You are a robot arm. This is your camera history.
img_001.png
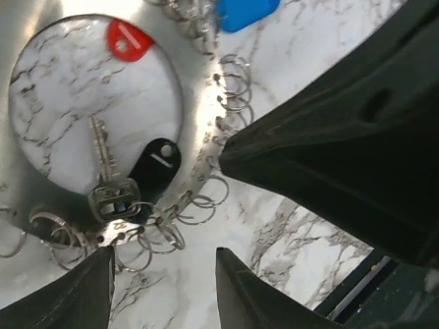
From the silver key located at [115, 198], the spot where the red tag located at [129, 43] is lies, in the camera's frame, 8 mm to the right, 77 mm up and 7 mm back.
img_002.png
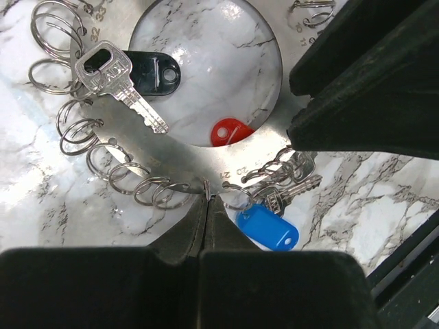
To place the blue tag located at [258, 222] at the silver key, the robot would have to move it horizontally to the left in the image.
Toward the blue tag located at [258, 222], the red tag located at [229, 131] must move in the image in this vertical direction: down.
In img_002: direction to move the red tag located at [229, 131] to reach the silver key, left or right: left
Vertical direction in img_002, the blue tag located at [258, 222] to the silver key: up.
